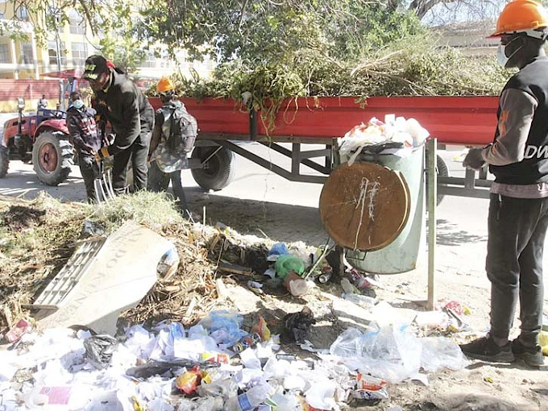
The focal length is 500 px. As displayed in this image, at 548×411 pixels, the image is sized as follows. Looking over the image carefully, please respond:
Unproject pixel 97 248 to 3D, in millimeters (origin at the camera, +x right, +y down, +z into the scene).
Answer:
(-1392, 340, 3987)

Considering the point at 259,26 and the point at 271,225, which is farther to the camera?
the point at 259,26

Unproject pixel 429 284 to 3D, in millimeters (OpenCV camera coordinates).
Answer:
(1207, 611, 3870)

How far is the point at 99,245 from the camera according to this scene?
13.2 ft

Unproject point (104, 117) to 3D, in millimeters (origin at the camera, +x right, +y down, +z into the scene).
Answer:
(-1920, -1000, 5731)

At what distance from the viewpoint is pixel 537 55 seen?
9.33 feet

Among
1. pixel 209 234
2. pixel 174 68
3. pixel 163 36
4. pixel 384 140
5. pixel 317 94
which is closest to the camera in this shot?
pixel 384 140

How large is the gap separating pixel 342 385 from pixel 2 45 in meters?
52.6

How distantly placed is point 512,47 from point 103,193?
3.85 m

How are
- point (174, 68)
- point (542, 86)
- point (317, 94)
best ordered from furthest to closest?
point (174, 68) → point (317, 94) → point (542, 86)

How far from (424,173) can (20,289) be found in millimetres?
3233

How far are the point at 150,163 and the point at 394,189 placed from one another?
13.0 feet

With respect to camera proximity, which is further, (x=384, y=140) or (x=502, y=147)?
(x=384, y=140)

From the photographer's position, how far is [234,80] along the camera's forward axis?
631 centimetres

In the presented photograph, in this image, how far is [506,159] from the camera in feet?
8.91

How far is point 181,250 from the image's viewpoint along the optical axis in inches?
166

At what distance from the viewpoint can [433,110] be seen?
5100 mm

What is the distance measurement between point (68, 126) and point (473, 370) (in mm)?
5814

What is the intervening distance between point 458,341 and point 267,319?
134 centimetres

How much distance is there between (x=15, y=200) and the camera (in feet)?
20.3

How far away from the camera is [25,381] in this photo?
114 inches

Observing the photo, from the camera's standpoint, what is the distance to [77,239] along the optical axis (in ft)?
14.3

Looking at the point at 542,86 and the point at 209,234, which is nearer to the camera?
the point at 542,86
